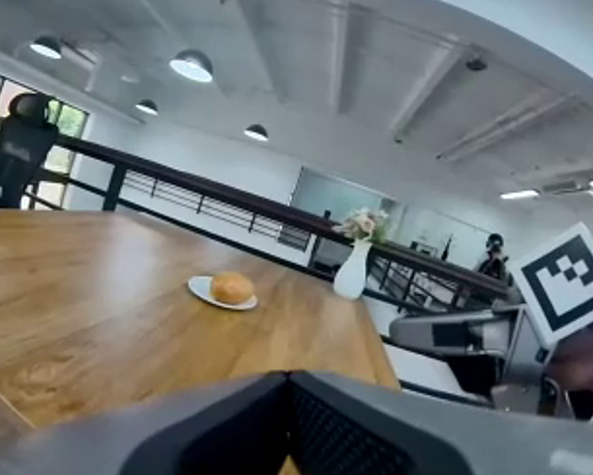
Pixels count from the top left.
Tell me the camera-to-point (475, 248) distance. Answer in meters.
6.30
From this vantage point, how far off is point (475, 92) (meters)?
3.87
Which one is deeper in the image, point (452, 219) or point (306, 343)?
point (452, 219)
